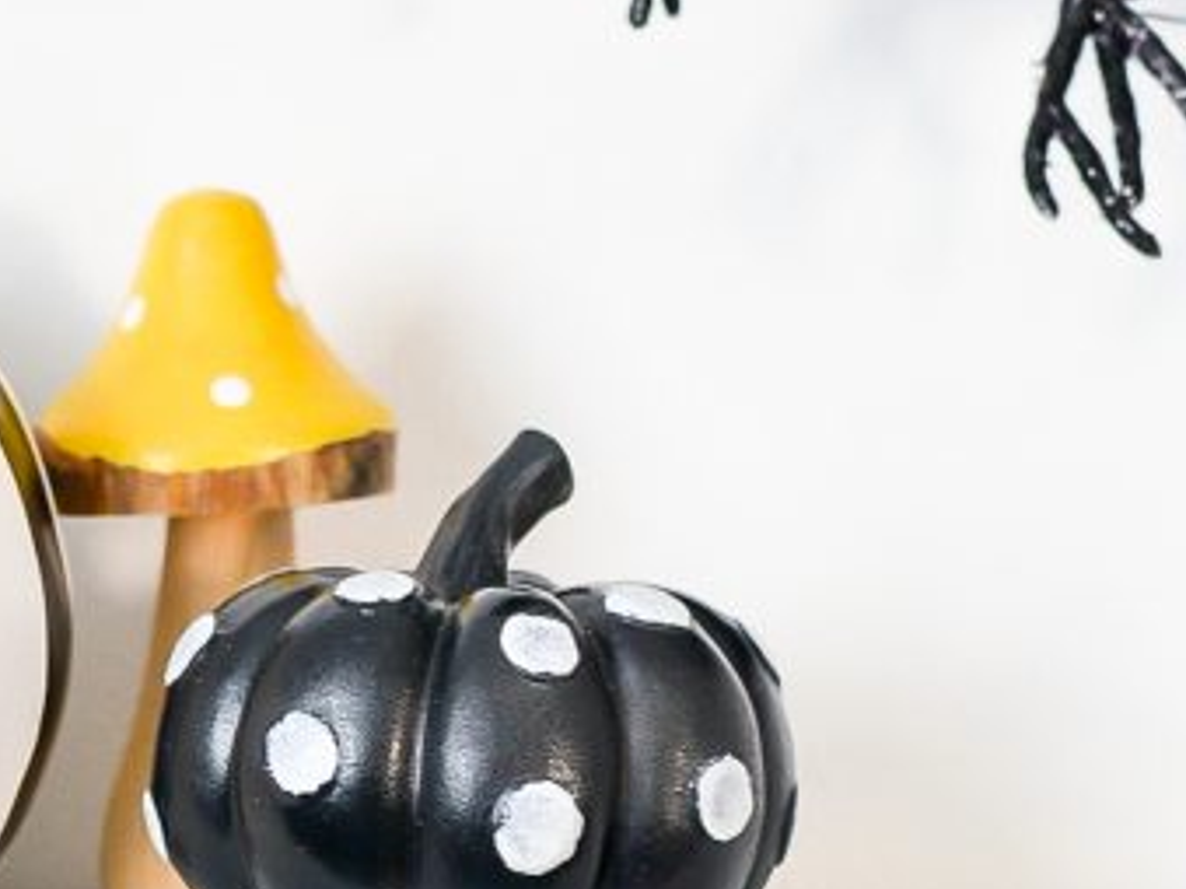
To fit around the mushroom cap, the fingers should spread 5.3 centimeters.
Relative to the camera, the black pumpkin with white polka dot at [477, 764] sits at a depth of 90.0 centimeters.
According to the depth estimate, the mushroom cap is 98.3 centimeters from the camera.
